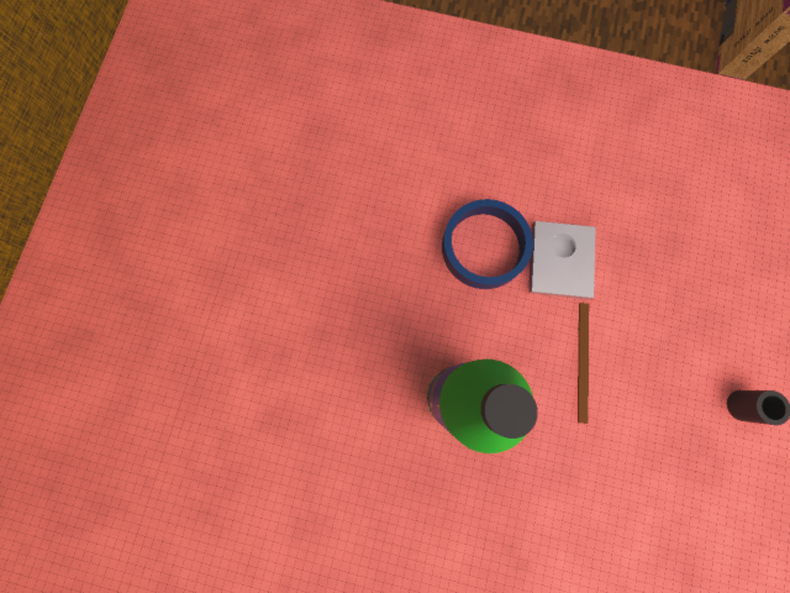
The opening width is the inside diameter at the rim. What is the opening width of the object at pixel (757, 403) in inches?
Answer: 1
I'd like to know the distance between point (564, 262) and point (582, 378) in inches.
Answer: 5
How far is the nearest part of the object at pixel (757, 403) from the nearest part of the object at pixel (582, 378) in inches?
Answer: 6
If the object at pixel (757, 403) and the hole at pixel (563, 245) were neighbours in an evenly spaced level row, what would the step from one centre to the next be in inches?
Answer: 9
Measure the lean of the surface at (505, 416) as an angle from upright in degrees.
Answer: 90
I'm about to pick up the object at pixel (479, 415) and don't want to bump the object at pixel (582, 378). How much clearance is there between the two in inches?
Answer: 3
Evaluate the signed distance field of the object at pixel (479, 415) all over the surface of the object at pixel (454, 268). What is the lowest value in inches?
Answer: 3
